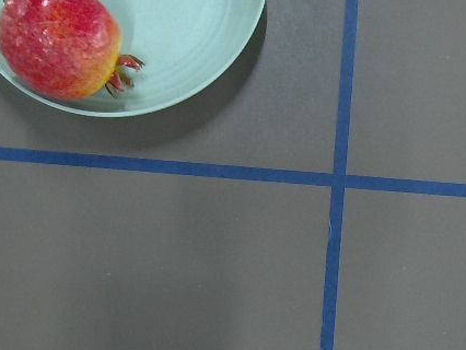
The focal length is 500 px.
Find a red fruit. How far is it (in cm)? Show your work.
Location: (60, 38)
Edges: (17, 74), (108, 12)
Span in pixels = sqrt((108 - 17)^2 + (74 - 12)^2) = 110 px
True span: about 7.2 cm
Depth = focal length * true span / span in pixels = 500 * 7.2 / 110 = 32.7 cm
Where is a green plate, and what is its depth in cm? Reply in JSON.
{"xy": [188, 30], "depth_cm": 38.8}
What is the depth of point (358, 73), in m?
0.395
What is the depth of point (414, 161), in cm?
39.0
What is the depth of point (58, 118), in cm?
39.1
